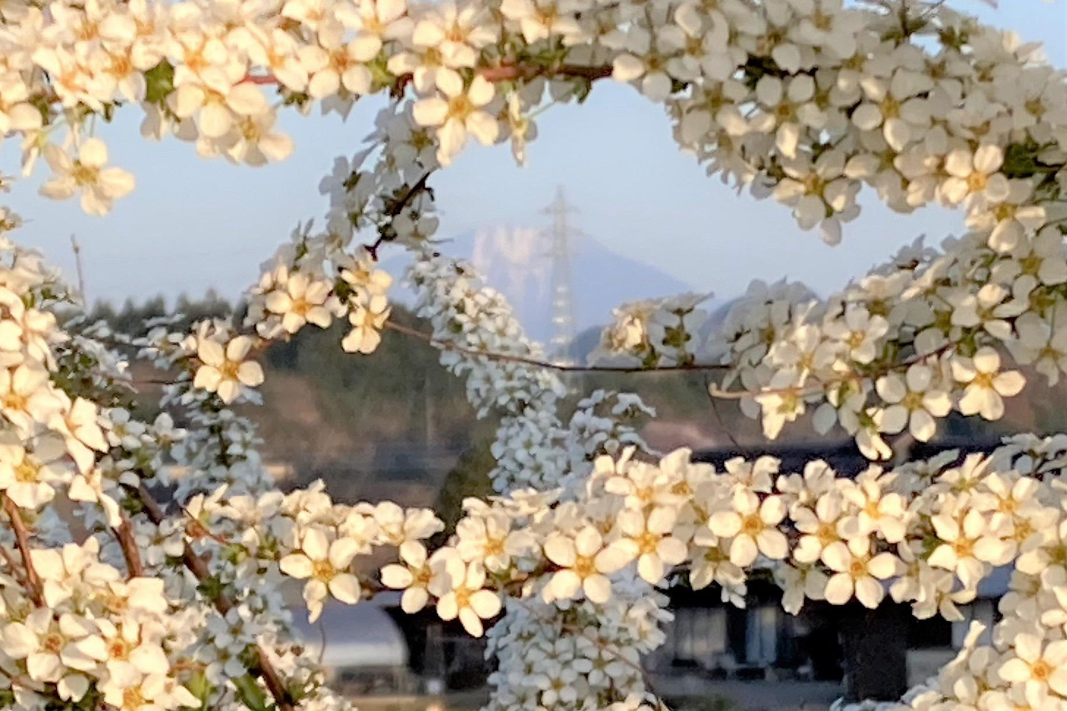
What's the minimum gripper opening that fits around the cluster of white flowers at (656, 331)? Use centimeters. About 1.6 cm.
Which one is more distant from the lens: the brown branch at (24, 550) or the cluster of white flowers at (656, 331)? It would be the cluster of white flowers.
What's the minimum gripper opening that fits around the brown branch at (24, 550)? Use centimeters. Looks like 0.2 cm.
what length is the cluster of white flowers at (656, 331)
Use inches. Around 1.1 in long.
